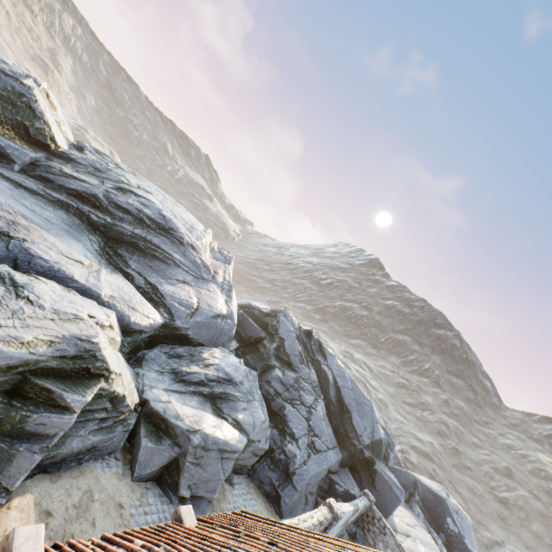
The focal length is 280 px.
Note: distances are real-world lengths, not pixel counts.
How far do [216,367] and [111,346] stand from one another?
5.68m

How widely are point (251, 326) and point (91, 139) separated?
79436mm

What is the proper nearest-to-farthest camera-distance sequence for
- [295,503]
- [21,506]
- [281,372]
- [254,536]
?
[254,536] < [21,506] < [295,503] < [281,372]

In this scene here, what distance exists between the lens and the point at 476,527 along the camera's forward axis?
35.3 metres

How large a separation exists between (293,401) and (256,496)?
5.05m

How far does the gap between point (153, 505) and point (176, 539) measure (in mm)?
5650

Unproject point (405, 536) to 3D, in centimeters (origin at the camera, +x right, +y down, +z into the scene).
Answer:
(779, 1566, 1656)

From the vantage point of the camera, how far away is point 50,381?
647cm

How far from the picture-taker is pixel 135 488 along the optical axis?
895cm

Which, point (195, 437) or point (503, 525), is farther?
point (503, 525)

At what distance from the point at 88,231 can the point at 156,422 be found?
30.7ft

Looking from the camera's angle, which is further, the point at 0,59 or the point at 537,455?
the point at 537,455

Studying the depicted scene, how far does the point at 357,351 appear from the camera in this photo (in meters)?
75.0

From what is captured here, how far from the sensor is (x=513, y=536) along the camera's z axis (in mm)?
39219

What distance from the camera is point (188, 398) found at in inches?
456

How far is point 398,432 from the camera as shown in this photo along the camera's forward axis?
42.8m

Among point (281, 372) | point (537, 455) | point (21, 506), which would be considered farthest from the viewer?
point (537, 455)

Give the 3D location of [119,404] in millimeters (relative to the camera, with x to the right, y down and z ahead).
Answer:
(-4976, 4099, 8773)

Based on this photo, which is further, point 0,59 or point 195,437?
point 0,59

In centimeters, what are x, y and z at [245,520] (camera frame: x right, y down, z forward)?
(-72, 571, 645)

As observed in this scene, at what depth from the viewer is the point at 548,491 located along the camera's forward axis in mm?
55125

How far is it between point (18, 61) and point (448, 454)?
139929mm

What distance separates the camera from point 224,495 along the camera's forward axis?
1173 centimetres
